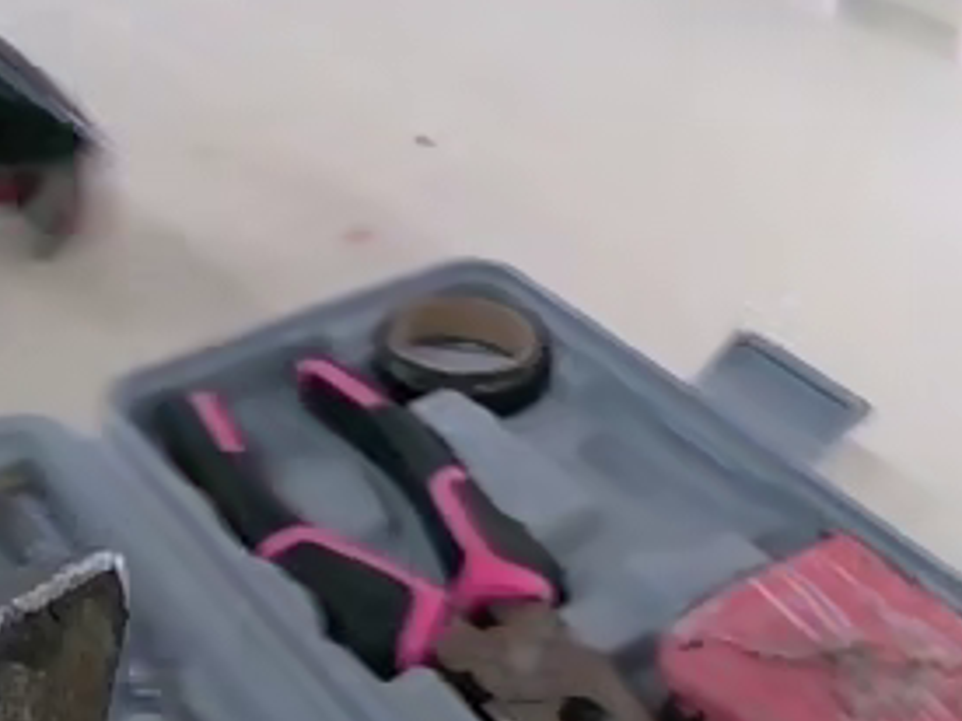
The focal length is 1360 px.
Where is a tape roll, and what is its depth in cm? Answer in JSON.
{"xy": [453, 341], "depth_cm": 35.2}
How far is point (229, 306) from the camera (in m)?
0.383
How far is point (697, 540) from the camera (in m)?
0.296
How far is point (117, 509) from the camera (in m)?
0.281
